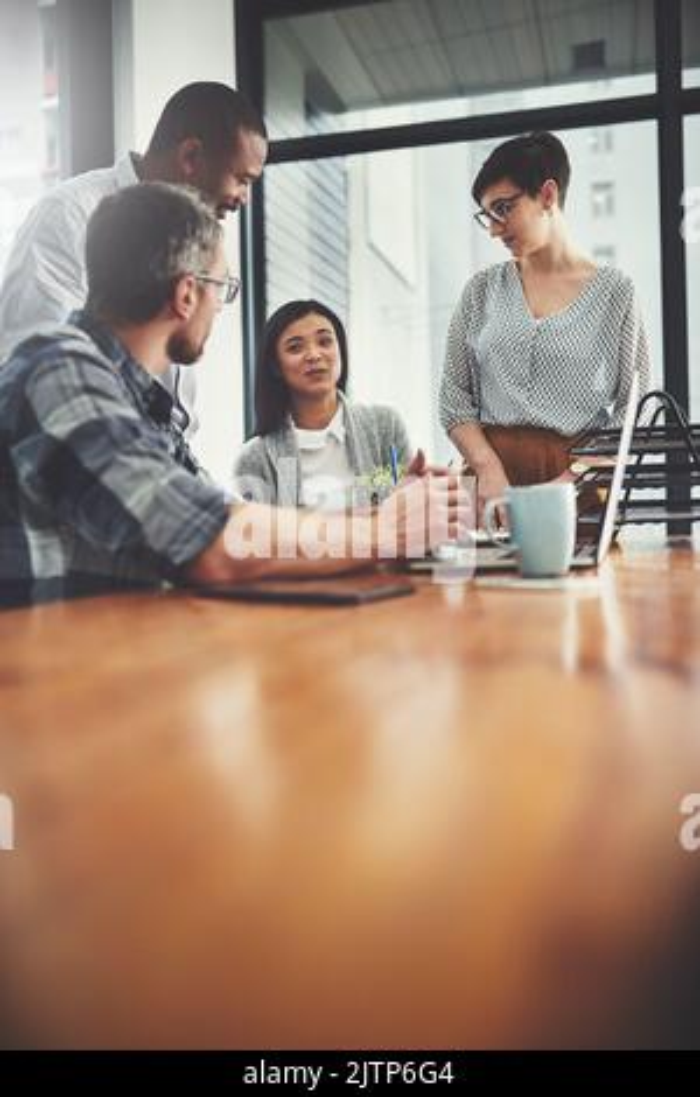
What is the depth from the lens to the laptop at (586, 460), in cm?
115.8
